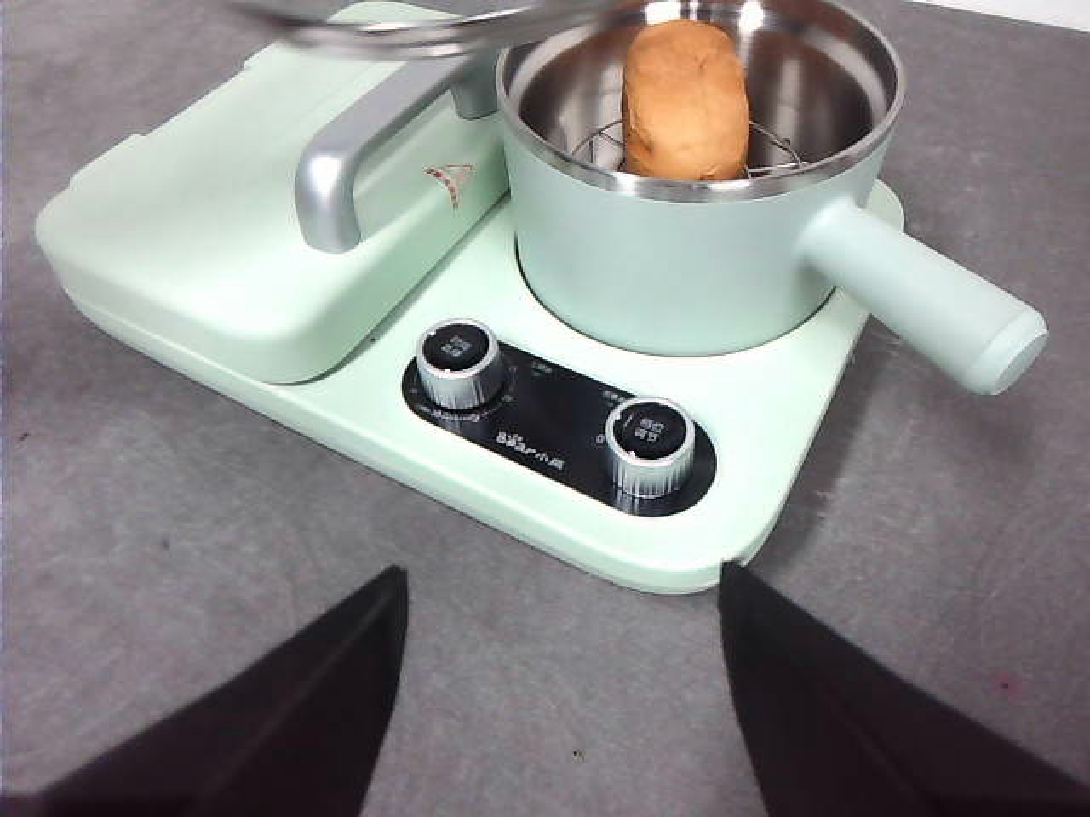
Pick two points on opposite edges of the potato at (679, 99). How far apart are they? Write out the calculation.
Actual size ≈ 5.0 cm
Edges: (622, 99), (746, 99)
Size in pixels = 746 − 622 = 124 px
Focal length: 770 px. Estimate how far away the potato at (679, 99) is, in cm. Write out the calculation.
Depth = focal length × actual size / size in pixels = 770 × 5.0 / 124 = 31.0 cm
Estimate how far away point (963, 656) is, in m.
0.30
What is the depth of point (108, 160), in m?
0.38
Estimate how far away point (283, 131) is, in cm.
38.1
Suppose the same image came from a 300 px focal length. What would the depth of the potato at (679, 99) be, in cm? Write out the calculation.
Depth = focal length × actual size / size in pixels = 300 × 5.0 / 124 = 12.1 cm
